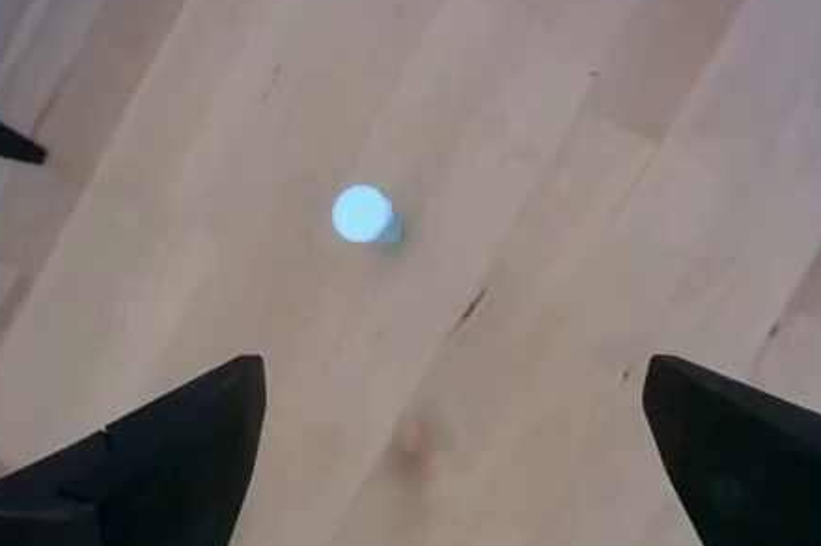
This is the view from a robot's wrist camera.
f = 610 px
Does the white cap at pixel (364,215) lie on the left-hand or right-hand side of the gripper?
left
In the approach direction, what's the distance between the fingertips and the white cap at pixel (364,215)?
17.7cm
